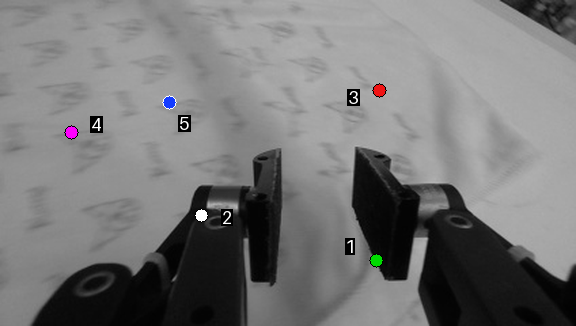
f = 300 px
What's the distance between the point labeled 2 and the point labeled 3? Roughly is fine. 7 inches
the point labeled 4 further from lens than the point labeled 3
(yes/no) no
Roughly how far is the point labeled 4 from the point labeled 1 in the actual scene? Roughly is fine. 8 inches
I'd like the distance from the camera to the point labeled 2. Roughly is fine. 3 inches
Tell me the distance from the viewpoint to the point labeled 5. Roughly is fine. 8 inches
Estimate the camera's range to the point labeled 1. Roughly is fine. 3 inches
